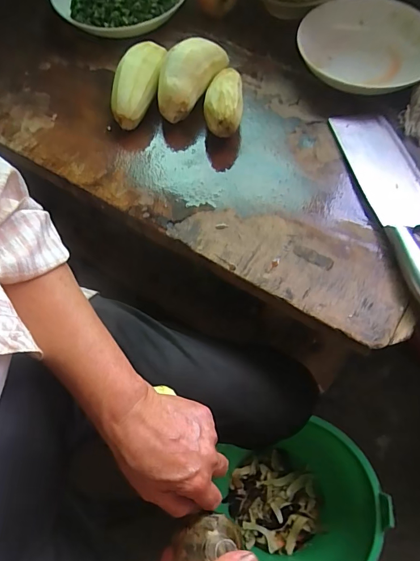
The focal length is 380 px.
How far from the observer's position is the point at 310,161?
0.477 m

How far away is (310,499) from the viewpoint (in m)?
0.759

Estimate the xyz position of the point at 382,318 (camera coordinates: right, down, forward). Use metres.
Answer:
(0.171, 0.040, 0.385)

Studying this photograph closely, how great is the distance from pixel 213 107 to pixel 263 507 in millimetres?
728

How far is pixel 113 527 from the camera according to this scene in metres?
0.403

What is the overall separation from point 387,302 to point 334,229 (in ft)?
0.316

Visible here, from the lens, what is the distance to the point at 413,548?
2.500 ft

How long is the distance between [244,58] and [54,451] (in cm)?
56.7

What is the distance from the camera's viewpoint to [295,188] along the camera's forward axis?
0.456 metres

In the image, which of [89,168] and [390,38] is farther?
[390,38]

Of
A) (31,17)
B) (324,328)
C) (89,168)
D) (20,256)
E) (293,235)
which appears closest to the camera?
(20,256)

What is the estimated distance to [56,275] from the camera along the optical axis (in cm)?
29.0

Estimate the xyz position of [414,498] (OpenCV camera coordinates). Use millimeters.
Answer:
(439, 469, 802)

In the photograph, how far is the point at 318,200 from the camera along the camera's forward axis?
17.48 inches

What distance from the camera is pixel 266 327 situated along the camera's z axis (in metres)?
0.769

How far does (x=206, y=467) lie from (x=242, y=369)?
0.143 metres

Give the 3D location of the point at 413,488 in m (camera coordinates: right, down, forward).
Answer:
(0.439, 0.452, 0.809)

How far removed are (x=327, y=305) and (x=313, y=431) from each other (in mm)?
416

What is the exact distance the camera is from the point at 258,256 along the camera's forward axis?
413 mm

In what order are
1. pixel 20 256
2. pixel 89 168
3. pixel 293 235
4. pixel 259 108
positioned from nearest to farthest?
pixel 20 256 → pixel 293 235 → pixel 89 168 → pixel 259 108

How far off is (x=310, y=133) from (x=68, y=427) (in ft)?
1.450

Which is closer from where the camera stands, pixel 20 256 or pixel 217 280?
pixel 20 256

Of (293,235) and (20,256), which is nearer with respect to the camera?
(20,256)
